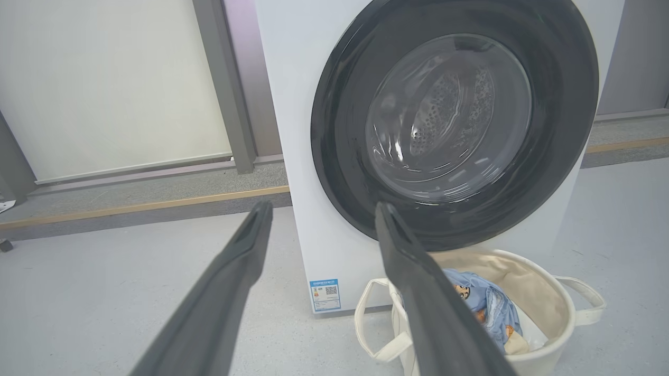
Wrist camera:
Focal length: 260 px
The range from the camera to the point at (128, 109) is 1143 mm.
The range from the camera to the door at (455, 118) is 487 mm.
The range from the camera to the point at (498, 154) is 514 mm.
The range from the camera to the point at (49, 48) is 1001 mm.
The range from the camera to the point at (201, 179) is 1182 mm.
